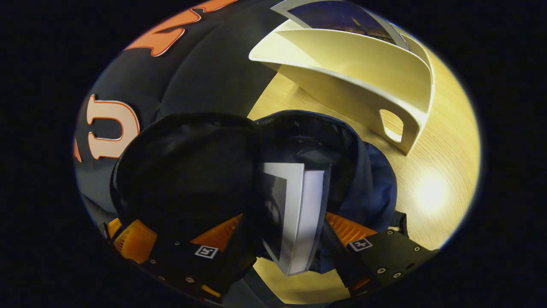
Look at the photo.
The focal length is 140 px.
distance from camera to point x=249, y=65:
12.9 in
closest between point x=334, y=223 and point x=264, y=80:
point x=334, y=223
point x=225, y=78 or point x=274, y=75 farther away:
point x=274, y=75
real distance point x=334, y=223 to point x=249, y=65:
18.4 in
